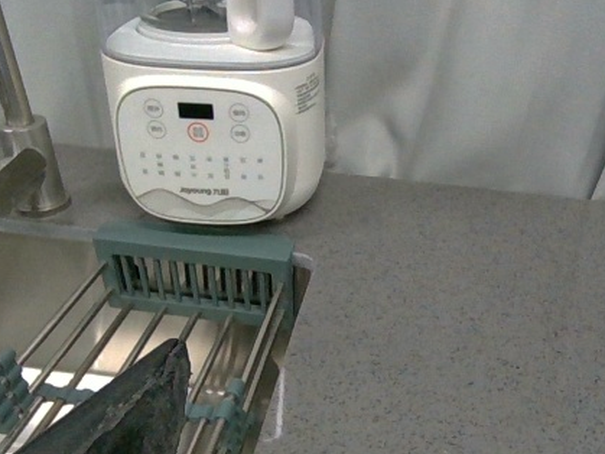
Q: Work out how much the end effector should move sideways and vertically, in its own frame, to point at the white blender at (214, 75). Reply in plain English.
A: Aligning the claw with the white blender at (214, 75) in the gripper's own frame takes 5.4 in to the left and 1.7 in down.
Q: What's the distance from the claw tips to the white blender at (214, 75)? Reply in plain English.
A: The distance from the fingertips to the white blender at (214, 75) is 16.9 in.
